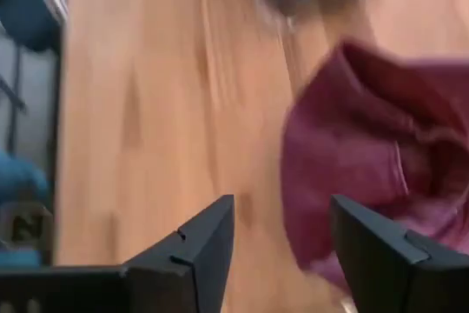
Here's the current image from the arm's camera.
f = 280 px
The approach-axis offset between the TCP and the hat at (393, 174) is 11.1 centimeters.
The left/right gap between the gripper fingers and the hat at (393, 174) measures 9.8 centimeters to the right.
